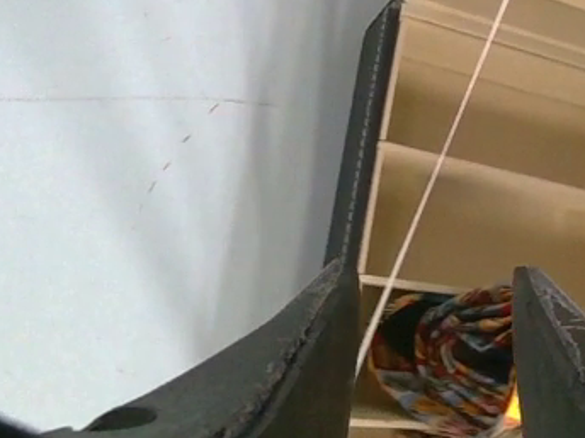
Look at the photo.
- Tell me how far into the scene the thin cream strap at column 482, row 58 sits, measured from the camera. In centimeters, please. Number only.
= 34.6
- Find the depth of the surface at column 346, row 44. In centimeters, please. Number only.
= 36.6
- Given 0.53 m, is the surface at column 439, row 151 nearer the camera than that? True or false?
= True
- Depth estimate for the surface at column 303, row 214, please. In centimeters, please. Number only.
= 35.4
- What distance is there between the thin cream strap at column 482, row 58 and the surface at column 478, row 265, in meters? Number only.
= 0.104
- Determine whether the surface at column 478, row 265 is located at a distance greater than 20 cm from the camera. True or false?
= True
